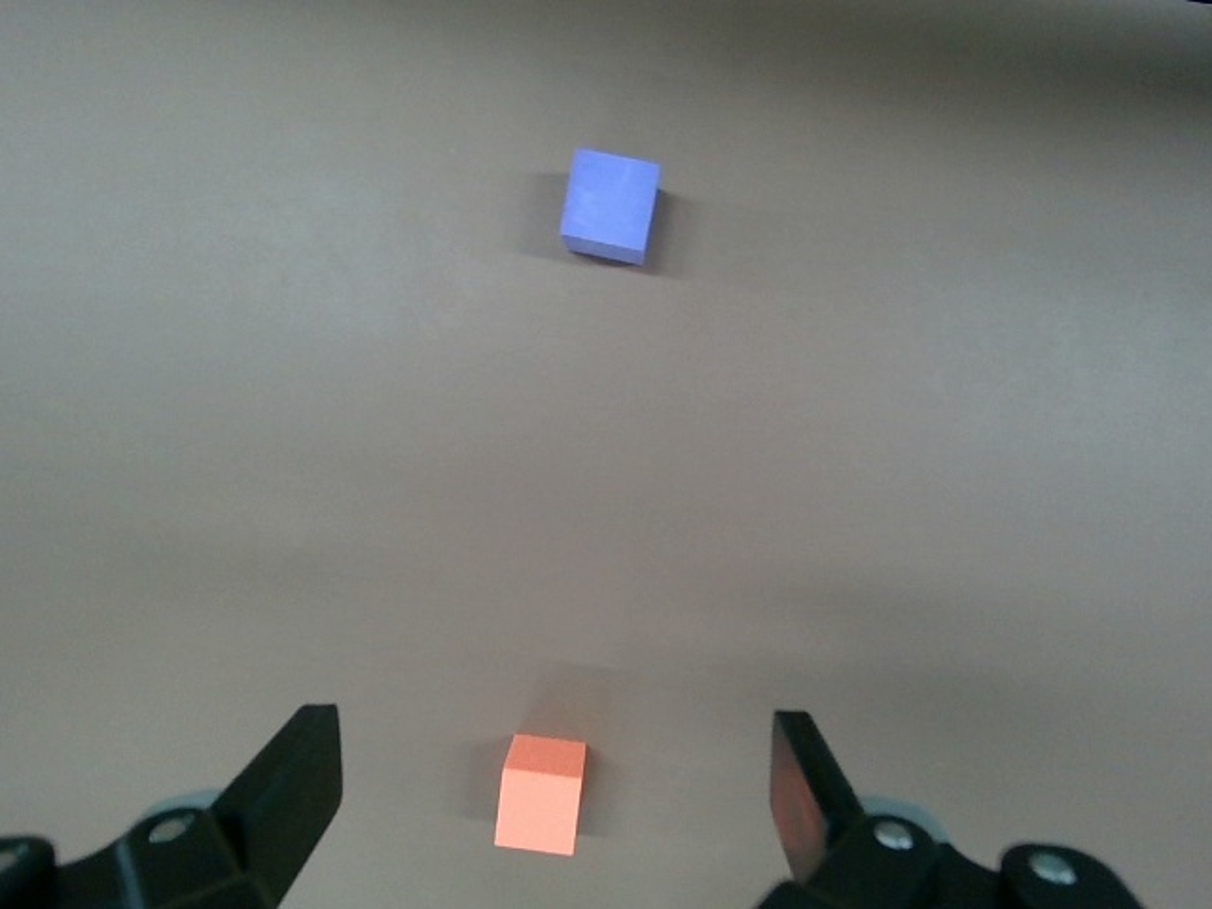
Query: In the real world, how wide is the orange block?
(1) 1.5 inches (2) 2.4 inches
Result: (2) 2.4 inches
